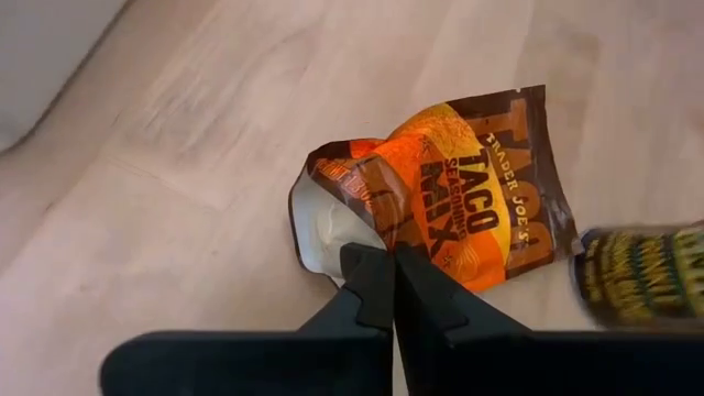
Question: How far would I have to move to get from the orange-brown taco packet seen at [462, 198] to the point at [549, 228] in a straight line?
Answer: 1.9 in

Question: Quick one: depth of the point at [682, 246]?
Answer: 4.6 in

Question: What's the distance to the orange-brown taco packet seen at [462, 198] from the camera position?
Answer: 5.0 in

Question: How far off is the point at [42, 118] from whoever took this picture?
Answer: 4.8 in

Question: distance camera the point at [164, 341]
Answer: 1.4 in

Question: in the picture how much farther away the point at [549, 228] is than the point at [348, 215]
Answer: 1.8 in

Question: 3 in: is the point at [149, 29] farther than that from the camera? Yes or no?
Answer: yes

